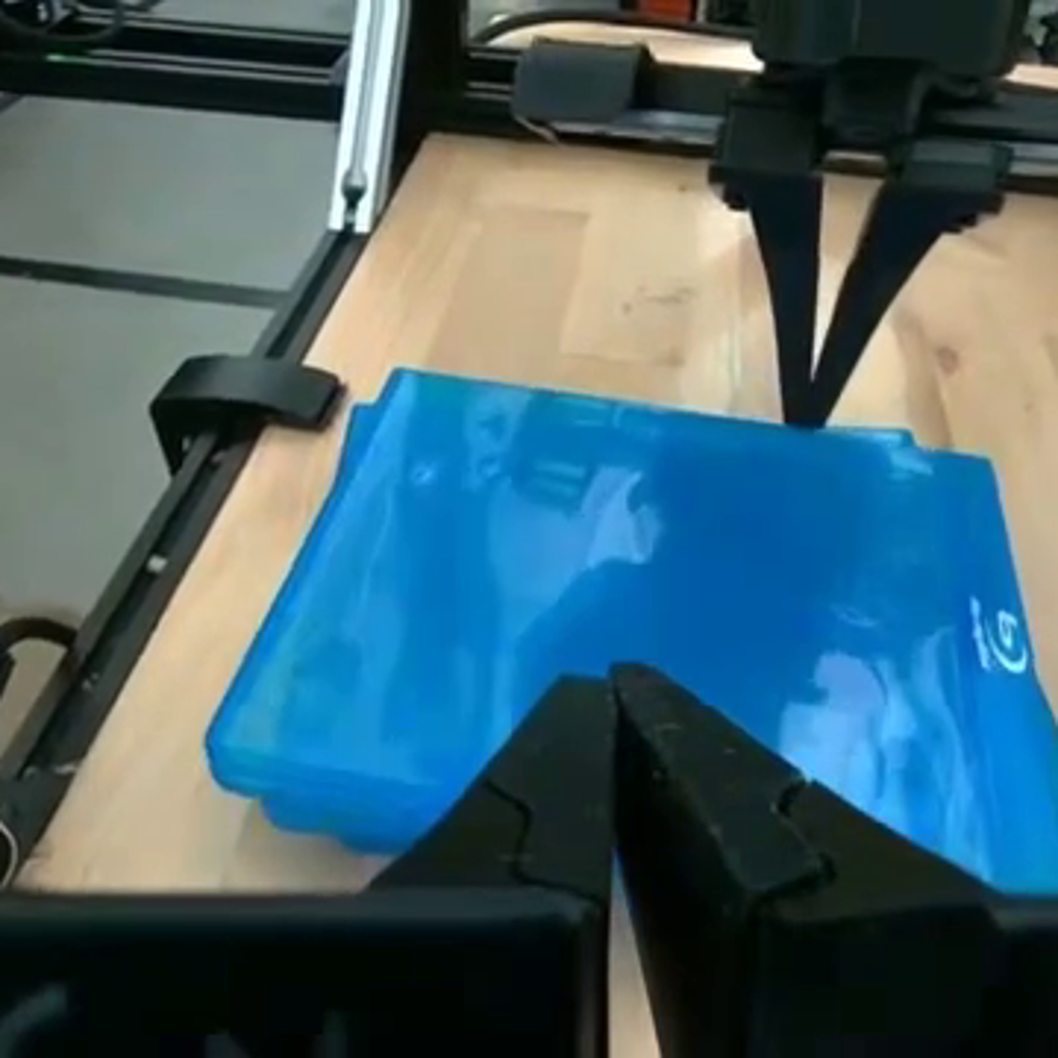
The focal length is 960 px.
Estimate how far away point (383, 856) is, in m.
0.214
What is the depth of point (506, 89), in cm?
48.9
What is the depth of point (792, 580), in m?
0.235
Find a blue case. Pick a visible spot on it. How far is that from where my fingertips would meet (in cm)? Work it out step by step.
Where the fingertips would meet: at (611, 697), depth: about 10.9 cm
Blue case: at (559, 533), depth: about 24.0 cm
Ahead = object depth - fingertip depth = 24.0 - 10.9 = 13.1 cm
Right of the fingertips: about 0.0 cm
Down from the fingertips: about -1.9 cm
Total distance = sqrt(ahead^2 + right^2 + down^2) = sqrt(13.1^2 + 0.0^2 + (-1.9)^2) = 13.2 cm
